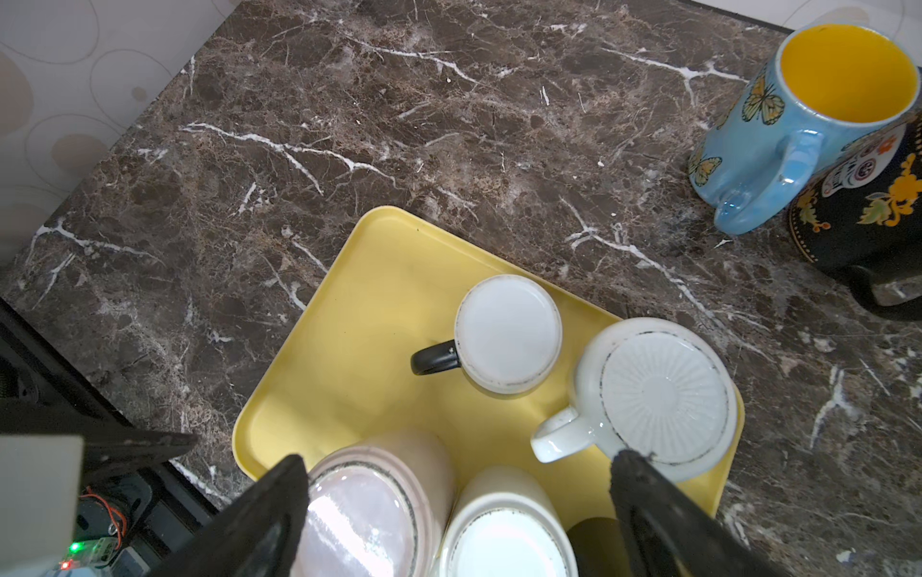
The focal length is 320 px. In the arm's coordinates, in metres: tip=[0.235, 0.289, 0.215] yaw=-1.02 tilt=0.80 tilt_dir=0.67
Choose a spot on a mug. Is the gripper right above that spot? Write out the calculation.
Mug: at (837, 85)
Going straight down, the gripper lands at: (485, 422)
Error right in the picture ≈ 0.290 m
Error up in the picture ≈ 0.236 m
Picture right, in the arm's axes = (cos(yaw), sin(yaw)) = (cos(-1.02), sin(-1.02)) = (0.523, -0.852)
Picture up, in the arm's axes = (-sin(yaw), cos(yaw)) = (0.852, 0.523)
Move = error right × picture right + error up × picture up = 0.290 × (0.523, -0.852) + 0.236 × (0.852, 0.523) = (0.353, -0.124) m
Target = tip + move = (0.235, 0.289) + (0.353, -0.124) = (0.588, 0.165) m
Length of the move = √(0.353² + (-0.124)²) = 0.374 m
Lined up (within 0.02 m)? 0.374 ≥ 0.02, so no
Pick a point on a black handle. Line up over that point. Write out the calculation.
Black handle: at (437, 357)
Going straight down, the gripper lands at: (485, 422)
Error right in the picture ≈ -0.031 m
Error up in the picture ≈ 0.046 m
Picture right, in the arm's axes = (cos(yaw), sin(yaw)) = (cos(-1.02), sin(-1.02)) = (0.523, -0.852)
Picture up, in the arm's axes = (-sin(yaw), cos(yaw)) = (0.852, 0.523)
Move = error right × picture right + error up × picture up = -0.031 × (0.523, -0.852) + 0.046 × (0.852, 0.523) = (0.023, 0.050) m
Target = tip + move = (0.235, 0.289) + (0.023, 0.050) = (0.258, 0.339) m
Length of the move = √(0.023² + 0.050²) = 0.055 m
Lined up already (within 0.02 m)? 0.055 ≥ 0.02, so no
